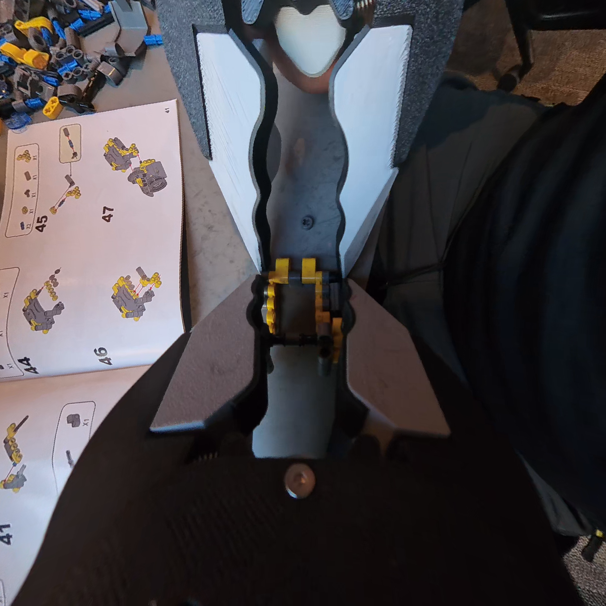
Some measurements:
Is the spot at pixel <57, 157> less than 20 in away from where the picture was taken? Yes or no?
yes
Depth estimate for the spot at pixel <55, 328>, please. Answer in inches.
Somewhere near 5.8 in.
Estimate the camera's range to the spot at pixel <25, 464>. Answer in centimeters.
13.3 cm from the camera.
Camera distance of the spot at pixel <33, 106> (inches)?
Somewhere near 7.2 in.
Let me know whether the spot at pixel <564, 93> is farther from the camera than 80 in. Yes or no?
no
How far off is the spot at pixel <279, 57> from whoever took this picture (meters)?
Around 0.116 m.
